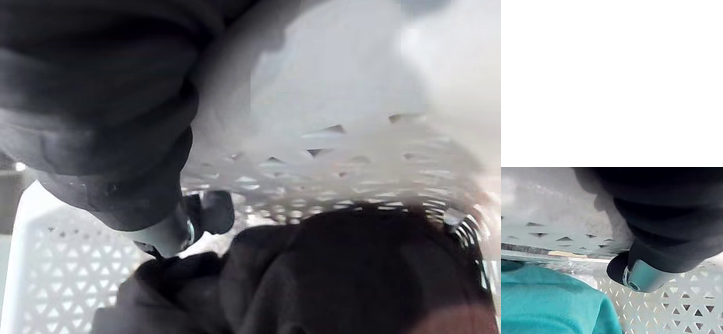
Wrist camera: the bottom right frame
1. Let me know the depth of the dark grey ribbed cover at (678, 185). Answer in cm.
About 5.0cm from the camera.
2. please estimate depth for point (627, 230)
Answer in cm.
About 7.9cm.
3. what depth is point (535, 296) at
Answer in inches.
It's about 4.4in away.
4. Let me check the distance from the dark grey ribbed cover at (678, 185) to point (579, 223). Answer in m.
0.035m or so.
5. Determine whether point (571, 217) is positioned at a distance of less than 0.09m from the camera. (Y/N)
Y
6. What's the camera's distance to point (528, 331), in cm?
The camera is 10.3cm from point (528, 331).
